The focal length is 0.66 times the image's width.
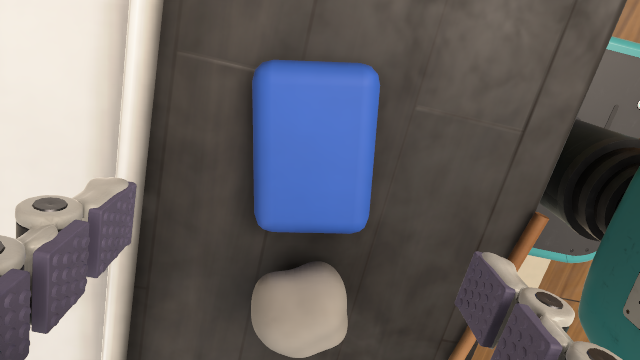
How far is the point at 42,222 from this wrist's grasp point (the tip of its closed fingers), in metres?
0.08

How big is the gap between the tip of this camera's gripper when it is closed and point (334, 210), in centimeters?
17.0

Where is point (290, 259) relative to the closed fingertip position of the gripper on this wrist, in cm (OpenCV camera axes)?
(-2.0, 4.5, 21.6)

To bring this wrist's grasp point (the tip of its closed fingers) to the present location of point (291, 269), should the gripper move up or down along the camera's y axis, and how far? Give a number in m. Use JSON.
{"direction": "down", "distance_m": 0.048}

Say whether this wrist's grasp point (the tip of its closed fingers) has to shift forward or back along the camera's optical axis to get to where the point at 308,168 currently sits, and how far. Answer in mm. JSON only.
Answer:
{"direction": "forward", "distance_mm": 157}

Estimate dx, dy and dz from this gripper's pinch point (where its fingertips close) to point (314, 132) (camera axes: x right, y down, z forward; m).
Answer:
(0.001, -0.056, 0.148)

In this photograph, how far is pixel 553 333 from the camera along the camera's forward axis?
0.11 metres

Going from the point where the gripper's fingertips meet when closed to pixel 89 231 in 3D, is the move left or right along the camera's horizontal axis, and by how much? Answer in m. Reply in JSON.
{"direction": "left", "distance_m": 0.059}

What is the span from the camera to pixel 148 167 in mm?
332

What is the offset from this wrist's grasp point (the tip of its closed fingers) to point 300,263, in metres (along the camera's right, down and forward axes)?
(-0.012, 0.049, 0.217)

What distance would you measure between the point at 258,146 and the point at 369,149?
79 mm

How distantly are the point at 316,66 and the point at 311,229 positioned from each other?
0.12 meters

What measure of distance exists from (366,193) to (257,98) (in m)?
0.10

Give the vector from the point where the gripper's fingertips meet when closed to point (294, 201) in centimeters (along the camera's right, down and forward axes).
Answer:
(-1.4, -0.7, 16.5)

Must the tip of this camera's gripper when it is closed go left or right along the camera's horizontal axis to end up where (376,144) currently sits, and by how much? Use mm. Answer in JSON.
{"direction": "right", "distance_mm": 49}

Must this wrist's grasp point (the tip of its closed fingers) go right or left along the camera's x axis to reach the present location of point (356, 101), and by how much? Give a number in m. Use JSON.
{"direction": "right", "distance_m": 0.030}

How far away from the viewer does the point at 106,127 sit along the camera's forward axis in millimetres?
316

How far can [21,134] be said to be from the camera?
31.6 centimetres

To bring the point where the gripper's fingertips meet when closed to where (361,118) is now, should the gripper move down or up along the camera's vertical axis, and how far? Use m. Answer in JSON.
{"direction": "up", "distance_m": 0.065}

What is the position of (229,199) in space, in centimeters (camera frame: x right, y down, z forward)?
(-7.3, 1.6, 34.3)
